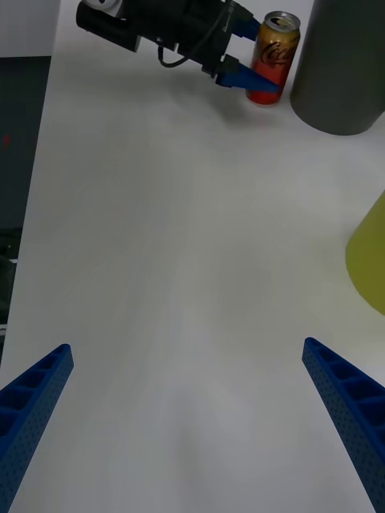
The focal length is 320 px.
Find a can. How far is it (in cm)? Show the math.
Location: (276, 45)
Edge pixels: (254, 52), (291, 64)
Size in the image = √((291 − 254)² + (64 − 52)²) = 39 px
Real size ≈ 5.7 cm
Depth = focal length × real size / size in the image = 320 × 5.7 / 39 = 46.8 cm
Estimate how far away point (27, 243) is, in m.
0.356
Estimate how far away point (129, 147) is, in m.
0.443
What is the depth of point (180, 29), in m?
0.369
